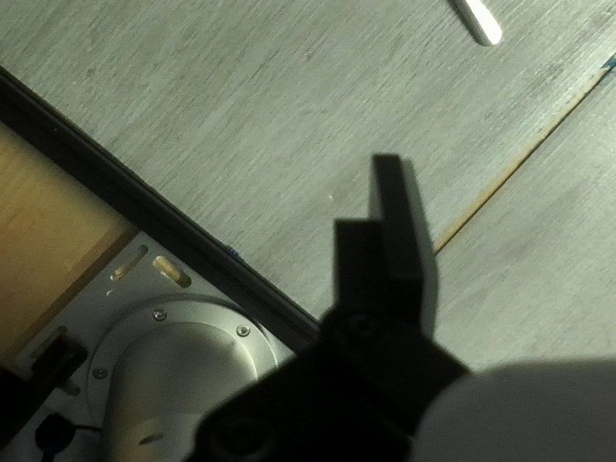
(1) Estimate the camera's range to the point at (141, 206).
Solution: 468 mm
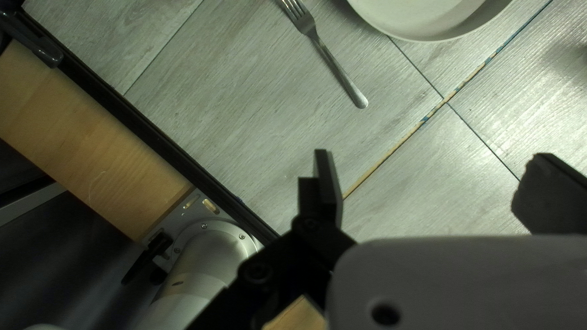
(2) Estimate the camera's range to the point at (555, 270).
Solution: 72 mm
